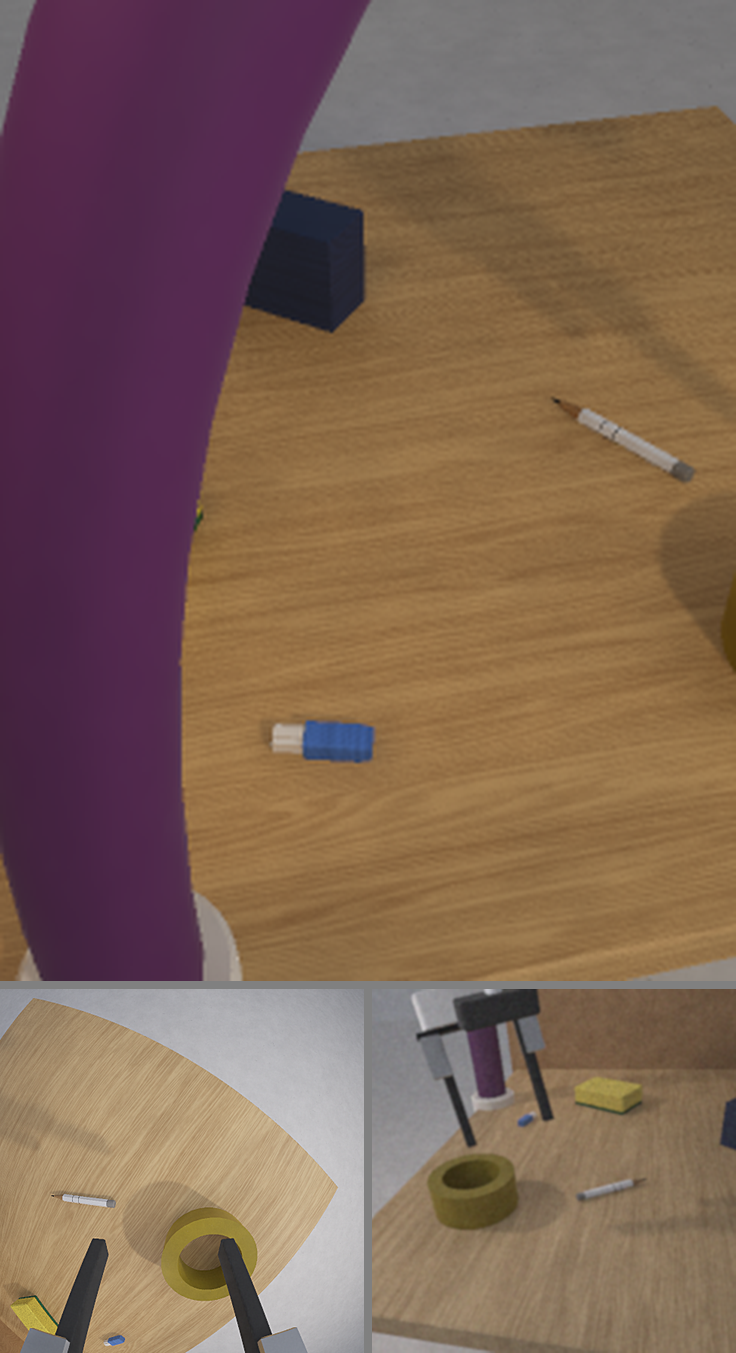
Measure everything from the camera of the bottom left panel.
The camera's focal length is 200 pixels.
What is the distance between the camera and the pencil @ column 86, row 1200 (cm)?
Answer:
about 24.2 cm
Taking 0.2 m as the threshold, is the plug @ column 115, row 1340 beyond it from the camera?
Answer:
yes
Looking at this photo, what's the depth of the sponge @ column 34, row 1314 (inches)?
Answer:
about 8.9 in
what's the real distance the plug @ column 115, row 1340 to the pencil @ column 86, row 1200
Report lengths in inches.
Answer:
about 10.8 in
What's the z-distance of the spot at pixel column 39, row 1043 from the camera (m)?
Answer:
about 0.239 m
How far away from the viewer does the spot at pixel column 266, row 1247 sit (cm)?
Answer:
about 25.6 cm
